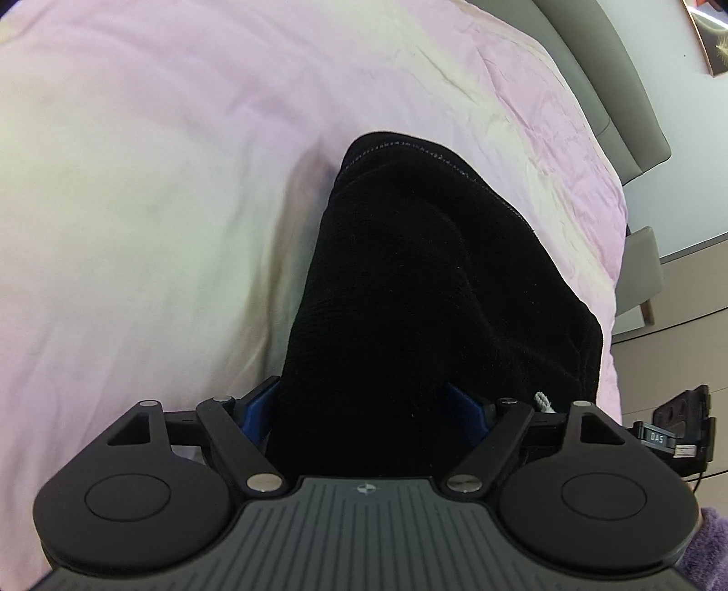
[INFO] lens-to-pink bed at (137, 182) distance: 108 millimeters
